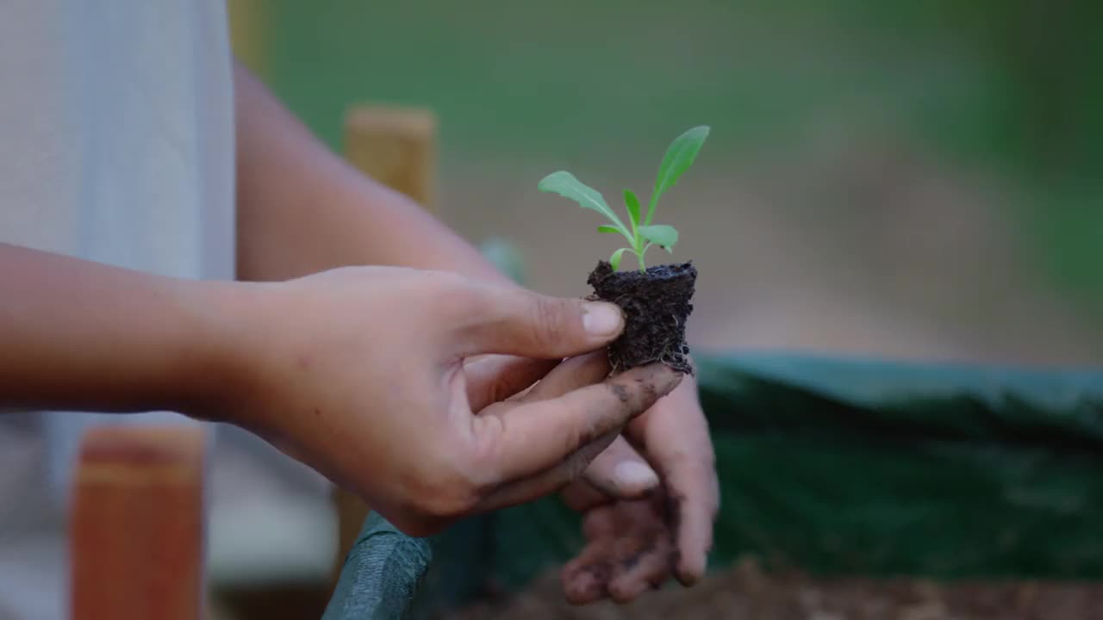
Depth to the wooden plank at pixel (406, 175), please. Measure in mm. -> About 769 mm from the camera.
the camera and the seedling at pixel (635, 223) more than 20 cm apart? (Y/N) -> Y
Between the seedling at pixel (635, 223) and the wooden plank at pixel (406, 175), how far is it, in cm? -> My estimate is 32.4 cm.
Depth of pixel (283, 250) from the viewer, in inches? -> 21.9 in, roughly.
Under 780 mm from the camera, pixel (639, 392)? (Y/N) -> Y
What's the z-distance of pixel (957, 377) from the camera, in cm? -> 73.1 cm, roughly.
